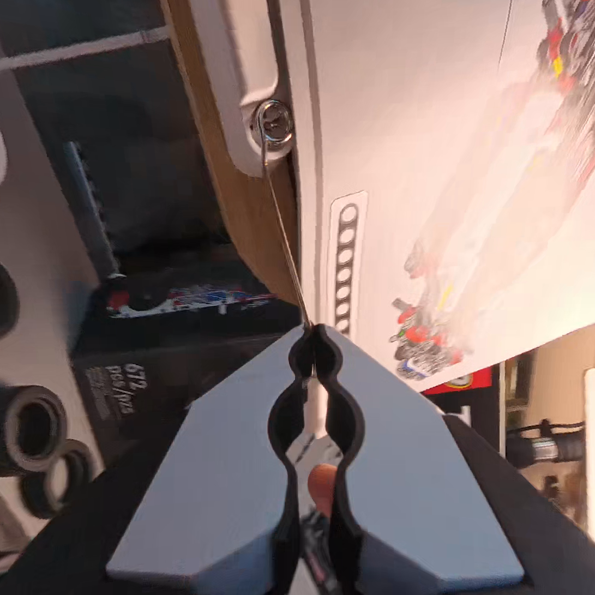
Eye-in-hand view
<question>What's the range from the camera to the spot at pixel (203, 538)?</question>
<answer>6.4 centimetres</answer>
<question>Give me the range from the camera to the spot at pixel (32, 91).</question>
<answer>131.4 centimetres</answer>
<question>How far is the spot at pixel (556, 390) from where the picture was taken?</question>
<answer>380.5 centimetres</answer>
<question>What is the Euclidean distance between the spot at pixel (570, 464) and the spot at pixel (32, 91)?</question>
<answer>149.8 centimetres</answer>
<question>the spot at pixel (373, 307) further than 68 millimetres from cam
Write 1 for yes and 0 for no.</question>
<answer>1</answer>
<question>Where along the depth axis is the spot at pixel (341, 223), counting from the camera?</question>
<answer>14.1 centimetres</answer>
